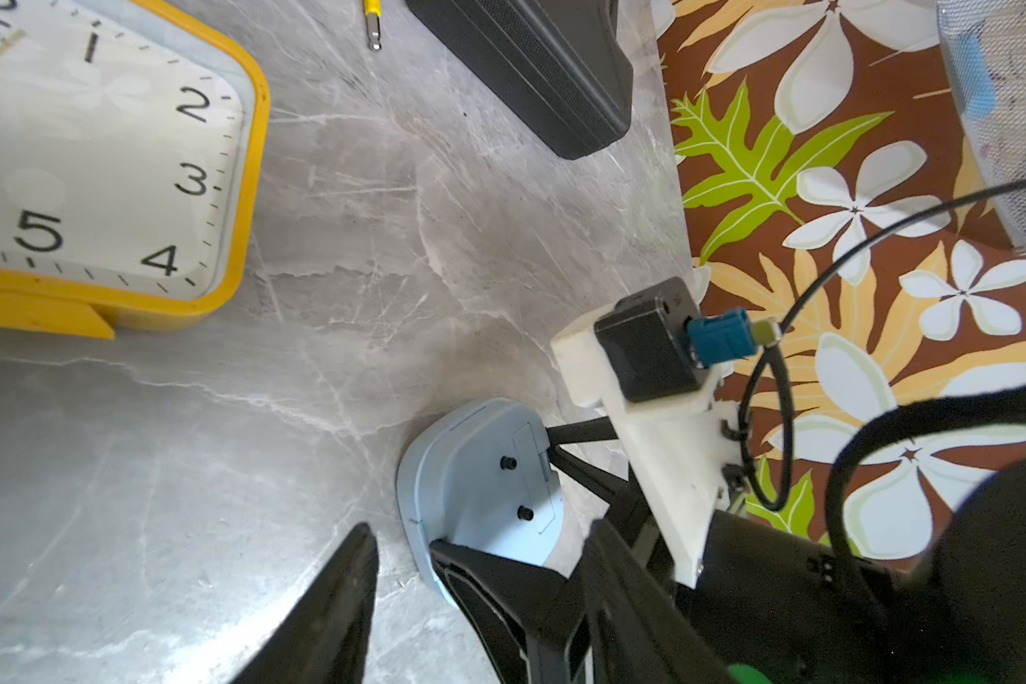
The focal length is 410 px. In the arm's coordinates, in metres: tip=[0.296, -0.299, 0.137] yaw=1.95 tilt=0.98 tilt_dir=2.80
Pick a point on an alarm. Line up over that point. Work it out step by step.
Alarm: at (467, 460)
Where the gripper would land: (284, 482)
Offset right in the image ≈ 0.074 m
Offset up in the image ≈ 0.006 m
Image right, in the arm's axes = (cos(yaw), sin(yaw)) = (cos(1.95), sin(1.95)) = (-0.370, 0.929)
Image up, in the arm's axes = (-sin(yaw), cos(yaw)) = (-0.929, -0.370)
Move = offset right · image right + offset up · image up = 0.074 · (-0.370, 0.929) + 0.006 · (-0.929, -0.370) = (-0.033, 0.067) m
New position = tip + move = (0.296, -0.299) + (-0.033, 0.067) = (0.263, -0.232) m
Distance to move = √((-0.033)² + 0.067²) = 0.075 m
Already lined up (within 0.02 m)? 0.075 ≥ 0.02, so no
